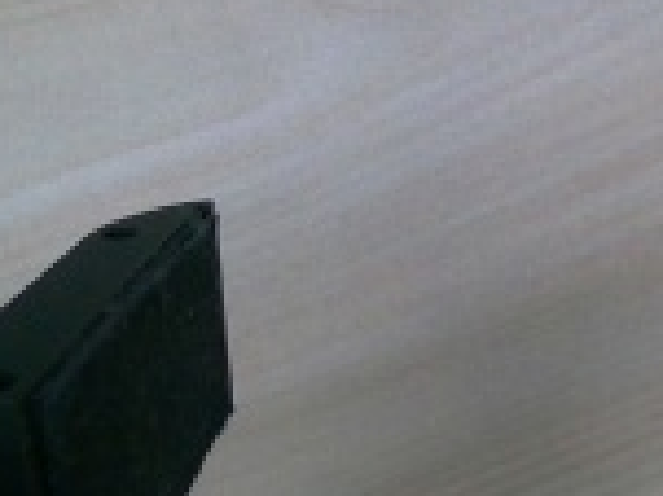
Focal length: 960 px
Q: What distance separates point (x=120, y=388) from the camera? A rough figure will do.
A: 8 cm
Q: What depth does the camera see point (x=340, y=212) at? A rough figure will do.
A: 16 cm
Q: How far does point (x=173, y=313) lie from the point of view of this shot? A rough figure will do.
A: 10 cm
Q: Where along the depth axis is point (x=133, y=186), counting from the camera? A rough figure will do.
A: 17 cm
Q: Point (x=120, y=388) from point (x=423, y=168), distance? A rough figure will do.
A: 9 cm
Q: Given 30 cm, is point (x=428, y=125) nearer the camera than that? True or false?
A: true
